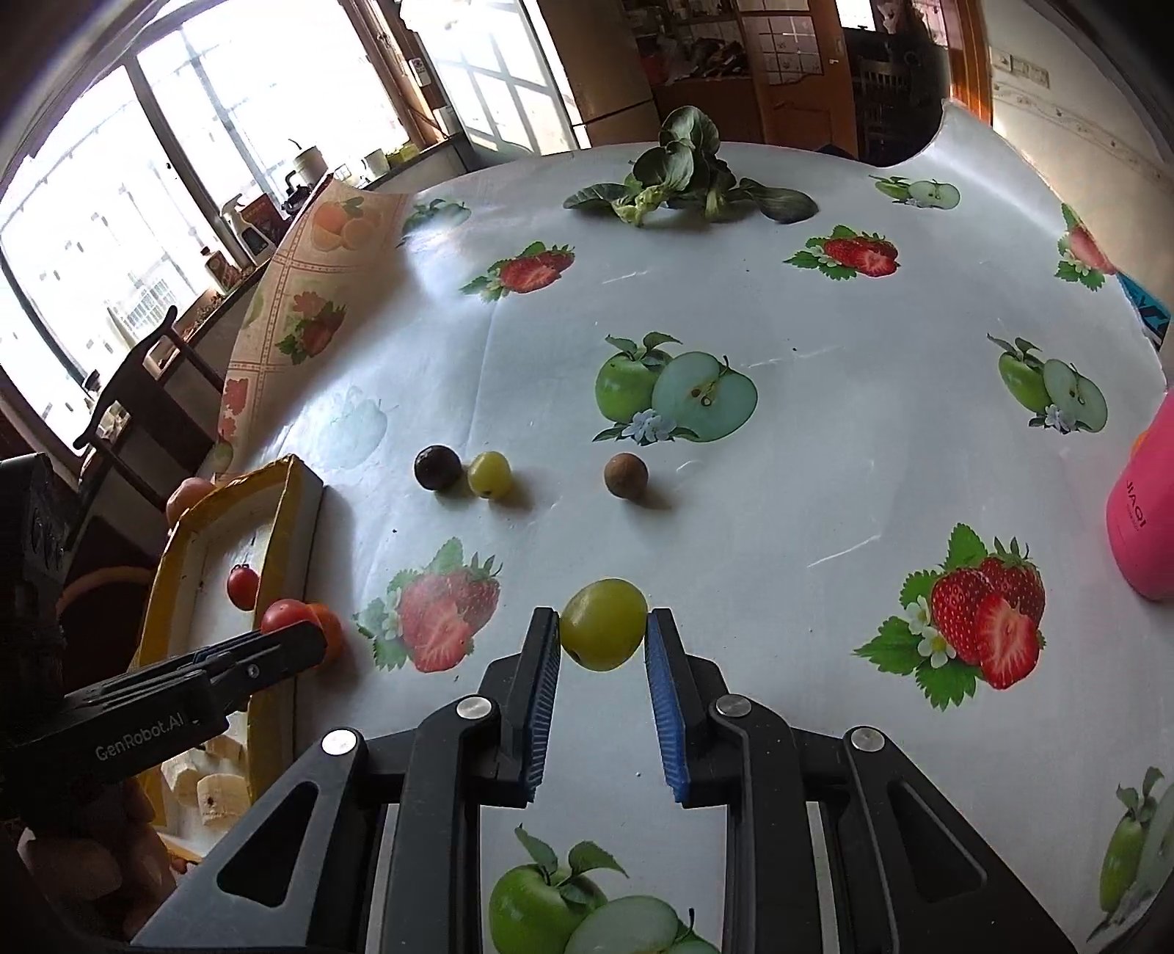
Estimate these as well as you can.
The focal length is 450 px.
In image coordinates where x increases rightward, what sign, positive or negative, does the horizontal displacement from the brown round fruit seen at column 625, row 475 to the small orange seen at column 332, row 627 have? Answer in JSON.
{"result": "negative"}

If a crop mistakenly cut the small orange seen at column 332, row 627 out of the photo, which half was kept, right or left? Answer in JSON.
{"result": "right"}

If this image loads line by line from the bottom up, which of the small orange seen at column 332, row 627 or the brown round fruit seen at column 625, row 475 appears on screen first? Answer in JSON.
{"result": "the small orange"}

